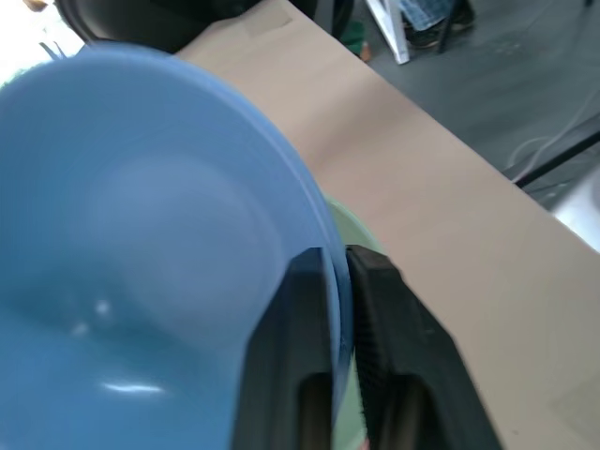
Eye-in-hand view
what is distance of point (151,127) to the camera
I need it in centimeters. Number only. 10.7
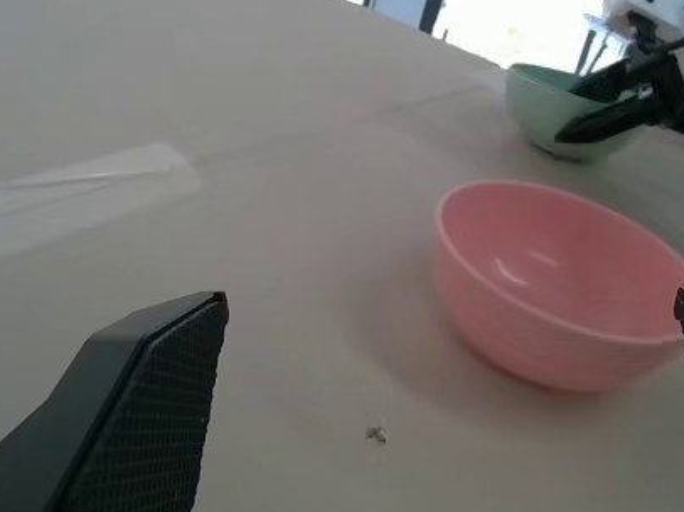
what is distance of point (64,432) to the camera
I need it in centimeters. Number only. 6.7
